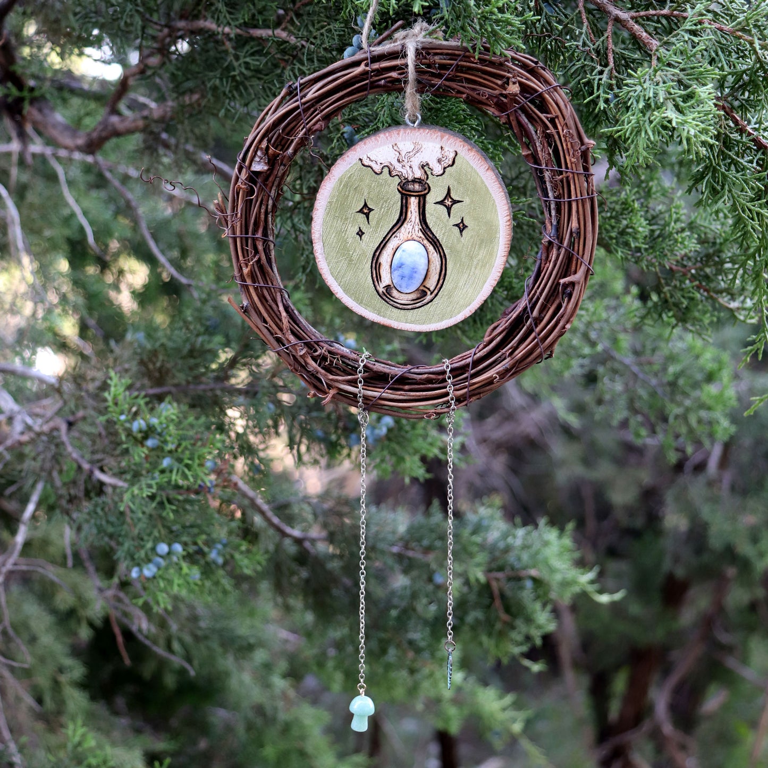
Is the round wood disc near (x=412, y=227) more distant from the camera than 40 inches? No
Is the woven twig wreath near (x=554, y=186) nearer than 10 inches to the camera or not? No
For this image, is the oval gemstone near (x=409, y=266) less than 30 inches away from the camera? Yes
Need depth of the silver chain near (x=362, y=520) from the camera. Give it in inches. The camera is 21.7 inches from the silver chain near (x=362, y=520).
